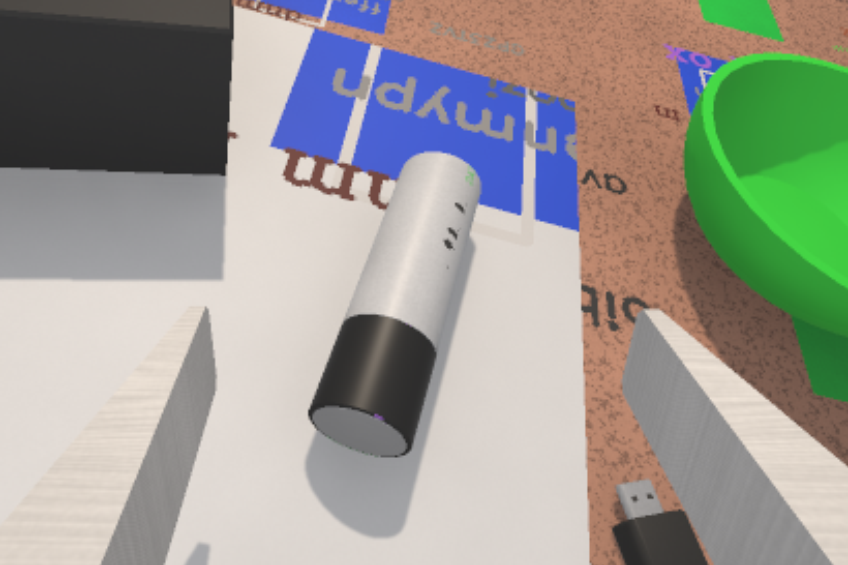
(1) The box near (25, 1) is how far from the camera?
Solution: ~4.9 inches
(2) Forward gap along the gripper's pointing direction between gripper tips and the battery?
Solution: ~0.9 inches
(3) The box - up or down from the tool axis in the wrist image?
Solution: up
(4) If I want the jaws centered on the plug vertically in the wrist view, how far up or down do I go?
Solution: down: 1.9 inches
